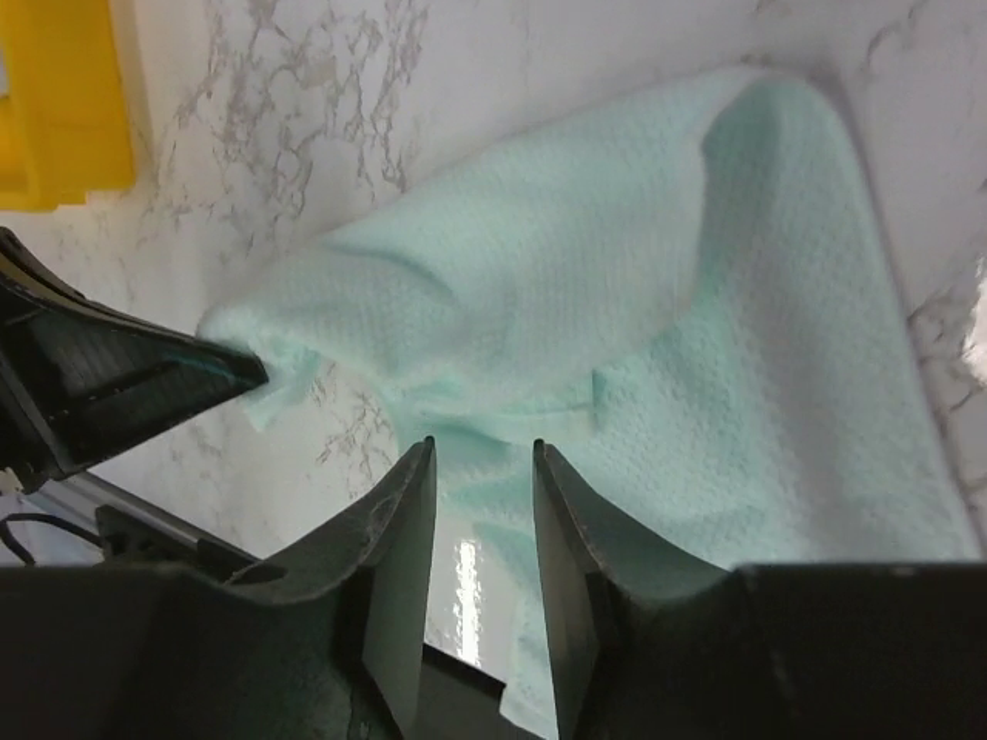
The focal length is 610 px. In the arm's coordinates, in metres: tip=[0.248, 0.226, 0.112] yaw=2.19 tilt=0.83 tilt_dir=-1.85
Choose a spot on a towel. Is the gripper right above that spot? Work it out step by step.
Towel: pixel (645, 285)
Spot straight below the gripper: (631, 370)
Gap right in the image ≈ 0.011 m
Gap up in the image ≈ 0.035 m
Image right, in the arm's axes = (cos(yaw), sin(yaw)) = (cos(2.19), sin(2.19)) = (-0.580, 0.814)
Image up, in the arm's axes = (-sin(yaw), cos(yaw)) = (-0.814, -0.580)
Move = gap right × image right + gap up × image up = 0.011 × (-0.580, 0.814) + 0.035 × (-0.814, -0.580) = (-0.035, -0.011) m
New position = tip + move = (0.248, 0.226) + (-0.035, -0.011) = (0.213, 0.215) m
Distance to move = √((-0.035)² + (-0.011)²) = 0.037 m
Lined up (within 0.02 m)? 0.037 ≥ 0.02, so no
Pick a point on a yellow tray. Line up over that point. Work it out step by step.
Yellow tray: pixel (64, 111)
Spot straight below the gripper: (631, 370)
Gap right in the image ≈ -0.329 m
Gap up in the image ≈ 0.118 m
Image right, in the arm's axes = (cos(yaw), sin(yaw)) = (cos(2.19), sin(2.19)) = (-0.580, 0.814)
Image up, in the arm's axes = (-sin(yaw), cos(yaw)) = (-0.814, -0.580)
Move = gap right × image right + gap up × image up = -0.329 × (-0.580, 0.814) + 0.118 × (-0.814, -0.580) = (0.095, -0.336) m
New position = tip + move = (0.248, 0.226) + (0.095, -0.336) = (0.343, -0.110) m
Distance to move = √(0.095² + (-0.336)²) = 0.349 m
Lined up before moving (within 0.02 m)? 0.349 ≥ 0.02, so no
